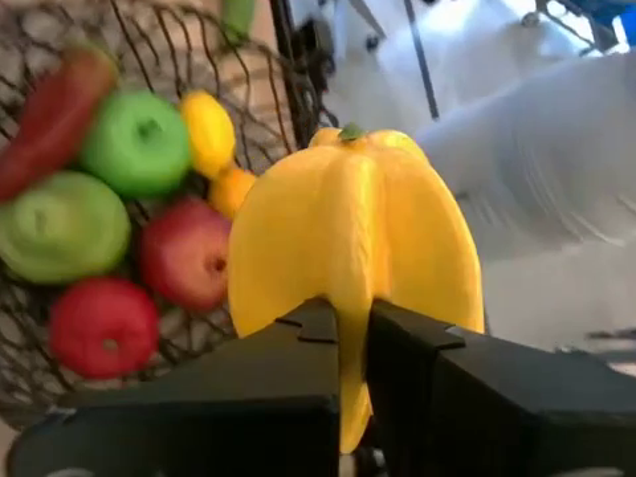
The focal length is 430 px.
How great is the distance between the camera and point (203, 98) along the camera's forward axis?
0.35m

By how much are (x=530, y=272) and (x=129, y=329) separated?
258.0 cm

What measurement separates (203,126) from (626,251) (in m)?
3.79

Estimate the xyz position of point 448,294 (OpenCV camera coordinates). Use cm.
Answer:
(3.2, 1.4, 10.6)

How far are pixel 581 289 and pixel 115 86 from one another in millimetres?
3116

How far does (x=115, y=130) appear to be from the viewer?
0.28 meters

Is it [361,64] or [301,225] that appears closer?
[301,225]

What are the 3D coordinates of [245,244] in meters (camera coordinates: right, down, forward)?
(-0.019, 0.002, 0.111)

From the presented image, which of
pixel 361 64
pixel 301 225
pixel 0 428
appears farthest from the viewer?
pixel 361 64

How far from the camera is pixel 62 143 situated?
24.7cm

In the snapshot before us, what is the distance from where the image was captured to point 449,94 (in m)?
2.52

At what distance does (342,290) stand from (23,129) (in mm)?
236

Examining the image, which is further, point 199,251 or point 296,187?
point 199,251

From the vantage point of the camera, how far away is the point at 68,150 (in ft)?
0.83

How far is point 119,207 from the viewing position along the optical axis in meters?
0.27

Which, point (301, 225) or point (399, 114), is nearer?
point (301, 225)

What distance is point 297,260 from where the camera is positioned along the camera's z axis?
0.345 feet

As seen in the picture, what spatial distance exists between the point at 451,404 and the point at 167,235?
26.5 centimetres

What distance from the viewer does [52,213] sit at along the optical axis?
0.23 meters

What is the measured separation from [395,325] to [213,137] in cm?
30.4

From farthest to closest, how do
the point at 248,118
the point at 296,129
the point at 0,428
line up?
the point at 296,129 → the point at 248,118 → the point at 0,428

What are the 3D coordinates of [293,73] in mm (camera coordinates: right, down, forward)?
(-29, -195, 509)

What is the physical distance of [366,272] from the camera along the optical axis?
0.10 m
